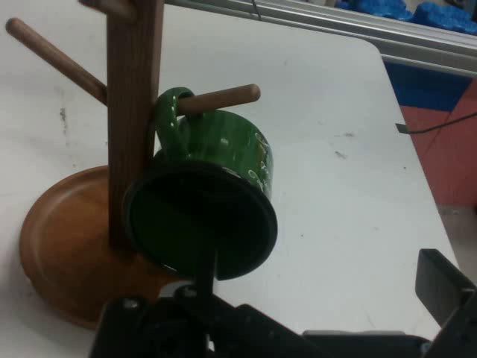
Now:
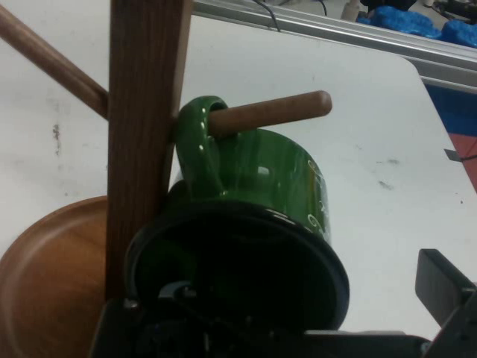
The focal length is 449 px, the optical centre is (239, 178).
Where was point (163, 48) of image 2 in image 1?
[143, 59]
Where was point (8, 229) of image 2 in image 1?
[30, 193]
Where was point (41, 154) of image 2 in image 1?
[51, 133]
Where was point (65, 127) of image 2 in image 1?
[71, 111]
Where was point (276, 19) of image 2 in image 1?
[258, 6]
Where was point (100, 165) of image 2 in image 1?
[100, 142]
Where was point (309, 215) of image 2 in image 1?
[250, 170]
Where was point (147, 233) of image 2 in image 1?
[138, 184]
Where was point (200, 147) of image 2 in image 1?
[171, 124]
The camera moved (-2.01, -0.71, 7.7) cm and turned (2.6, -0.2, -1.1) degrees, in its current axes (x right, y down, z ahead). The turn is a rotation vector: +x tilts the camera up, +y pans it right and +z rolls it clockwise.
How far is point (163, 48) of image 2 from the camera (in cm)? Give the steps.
Match in image 1: (143, 59)
Lens distortion: small
Corrected for the turn = (143, 59) rotated by (-2.6, 0.2, 1.1) degrees = (148, 79)
Parallax in y = 79 − 48 = 31 px
Pixels from centre = 79 − 178 = -99 px
Depth = (focal length × move down − pixels from centre × move ahead) / parallax = (449 × (-0.71) − (-99) × 7.7) / 31 = (-318.79 − (-762.3)) / 31 = 443.51 / 31 = 14.3 cm
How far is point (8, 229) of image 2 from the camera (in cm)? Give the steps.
Match in image 1: (30, 193)
Lens distortion: small
Corrected for the turn = (30, 193) rotated by (-2.6, 0.2, 1.1) degrees = (31, 209)
Parallax in x = 31 − 8 = 23 px
Pixels from centre = 31 − 239 = -208 px
Depth = (focal length × move right − pixels from centre × move ahead) / parallax = (449 × (-2.01) − (-208) × 7.7) / 23 = (-902.49 − (-1601.6)) / 23 = 699.11 / 23 = 30.4 cm
